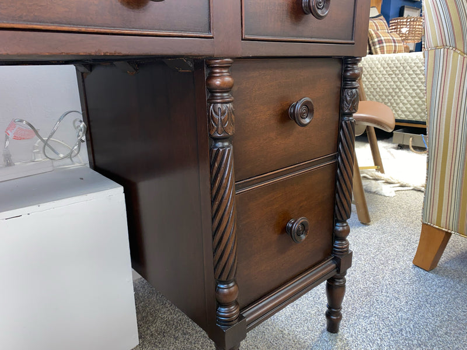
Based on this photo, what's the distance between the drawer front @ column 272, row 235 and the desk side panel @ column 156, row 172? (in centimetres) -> 26.2 centimetres
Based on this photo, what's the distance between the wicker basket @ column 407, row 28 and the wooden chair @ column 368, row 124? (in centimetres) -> 345.1 centimetres
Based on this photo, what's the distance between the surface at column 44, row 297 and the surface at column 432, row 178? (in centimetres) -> 109.8 centimetres
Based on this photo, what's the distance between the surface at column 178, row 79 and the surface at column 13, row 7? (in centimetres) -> 29.2 centimetres
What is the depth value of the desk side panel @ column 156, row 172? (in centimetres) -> 96.8 centimetres
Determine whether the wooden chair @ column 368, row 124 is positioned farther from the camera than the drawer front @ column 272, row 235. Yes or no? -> Yes
